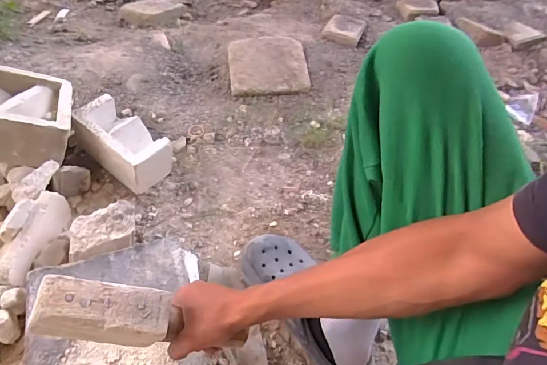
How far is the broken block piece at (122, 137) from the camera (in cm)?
81.7
